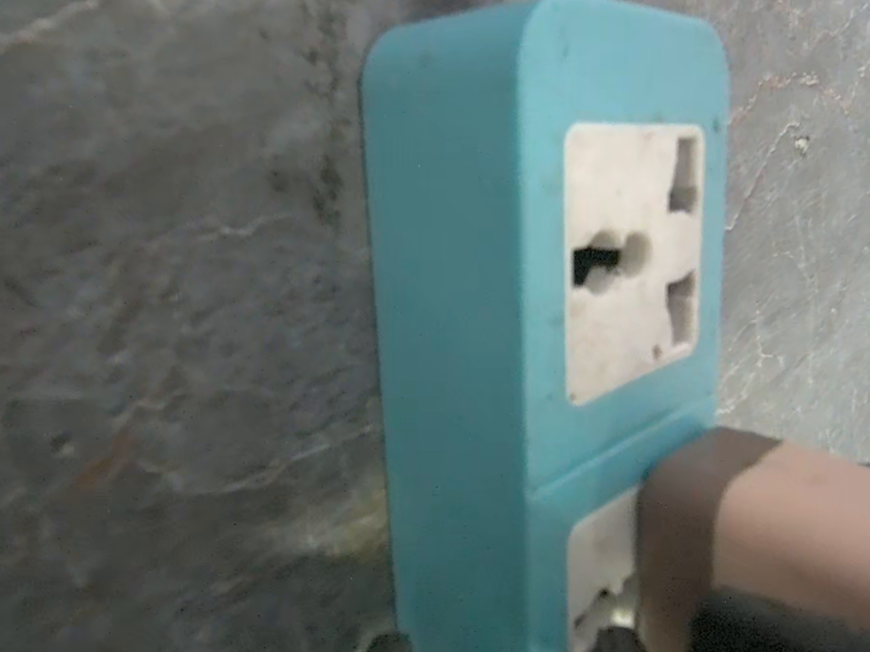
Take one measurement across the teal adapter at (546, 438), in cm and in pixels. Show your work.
True size ≈ 5.1 cm
Edges: (386, 444), (698, 434)
Size in the image = √((698 − 386)² + (444 − 434)²) = 312 px
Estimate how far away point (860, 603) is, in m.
0.075
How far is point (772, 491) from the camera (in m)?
0.087
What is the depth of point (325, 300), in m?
0.091
